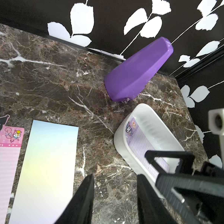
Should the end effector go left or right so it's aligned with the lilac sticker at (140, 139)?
right
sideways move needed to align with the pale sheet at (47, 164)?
left: 13 cm
